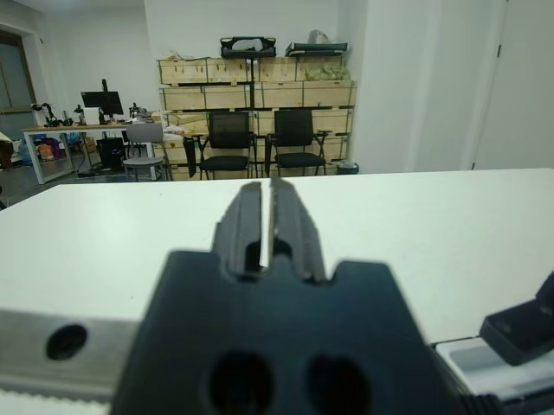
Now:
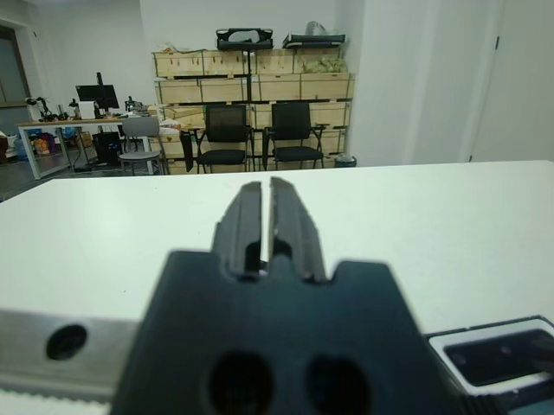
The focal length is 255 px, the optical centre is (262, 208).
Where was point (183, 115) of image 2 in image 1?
[186, 121]
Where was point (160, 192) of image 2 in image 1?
[165, 198]
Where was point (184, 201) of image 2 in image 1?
[189, 208]
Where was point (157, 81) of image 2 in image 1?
[162, 88]
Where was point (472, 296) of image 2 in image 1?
[478, 305]
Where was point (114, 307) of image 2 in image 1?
[120, 314]
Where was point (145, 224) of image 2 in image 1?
[150, 230]
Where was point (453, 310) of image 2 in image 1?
[460, 320]
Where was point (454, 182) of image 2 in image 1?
[458, 190]
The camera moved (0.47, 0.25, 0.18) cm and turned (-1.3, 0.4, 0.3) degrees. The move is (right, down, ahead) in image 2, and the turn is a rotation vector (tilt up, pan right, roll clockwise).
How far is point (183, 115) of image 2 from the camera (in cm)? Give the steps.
Match in image 1: (186, 121)
Lens distortion: small
Corrected for the turn = (186, 121) rotated by (1.3, -0.4, -0.3) degrees = (183, 115)
Parallax in x = 183 - 183 = 0 px, too small to triangulate
Depth by eye ≈ 243.5 cm
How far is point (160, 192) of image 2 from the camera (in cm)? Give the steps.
Match in image 1: (165, 198)
Lens distortion: small
Corrected for the turn = (165, 198) rotated by (1.3, -0.4, -0.3) degrees = (163, 193)
Parallax in x = 163 - 160 = 3 px, too small to triangulate
Depth by eye ≈ 57.8 cm
